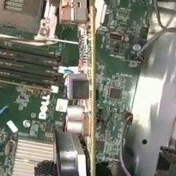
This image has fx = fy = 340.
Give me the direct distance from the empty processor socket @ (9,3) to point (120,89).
14.8 cm.
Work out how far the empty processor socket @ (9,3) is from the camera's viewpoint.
33.9 cm.
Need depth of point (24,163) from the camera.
35.4 cm.
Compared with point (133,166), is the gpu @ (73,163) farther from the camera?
No.
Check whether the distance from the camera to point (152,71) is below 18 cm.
No.
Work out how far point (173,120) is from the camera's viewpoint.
39.3 cm.
